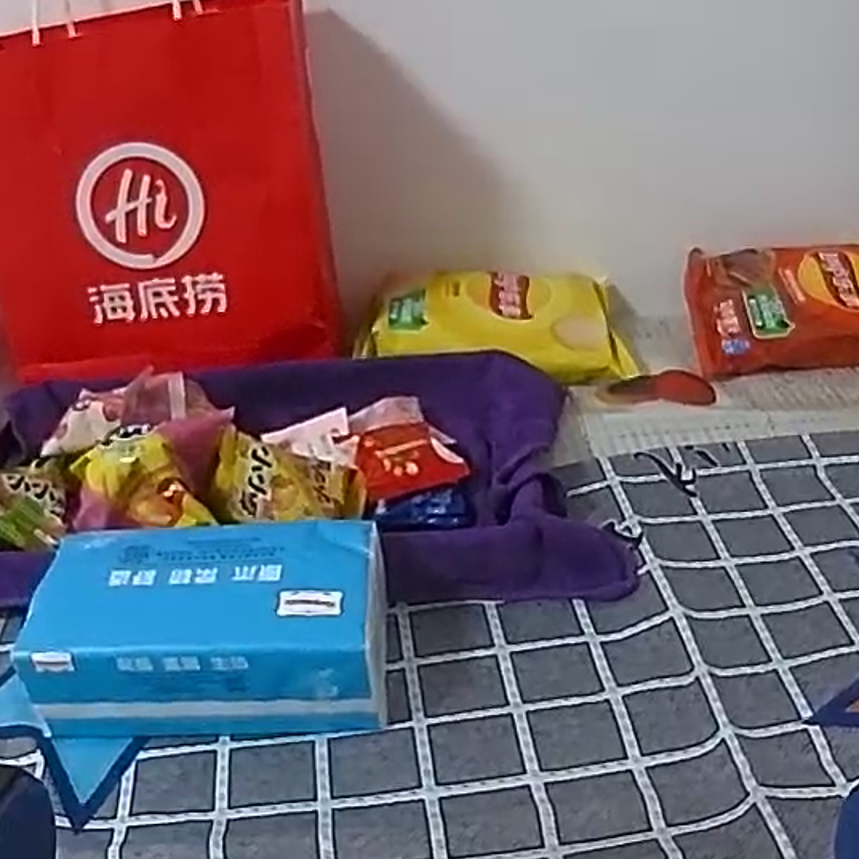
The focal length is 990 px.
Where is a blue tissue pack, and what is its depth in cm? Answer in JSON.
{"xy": [208, 629], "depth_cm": 39.0}
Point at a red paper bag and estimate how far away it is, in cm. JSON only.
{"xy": [138, 152], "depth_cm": 55.8}
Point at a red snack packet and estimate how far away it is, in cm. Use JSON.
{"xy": [795, 304], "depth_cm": 67.3}
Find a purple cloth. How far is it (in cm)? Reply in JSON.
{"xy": [493, 405], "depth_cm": 61.2}
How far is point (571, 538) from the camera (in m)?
0.47
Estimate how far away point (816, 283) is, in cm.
68.1
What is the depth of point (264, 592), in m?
0.40
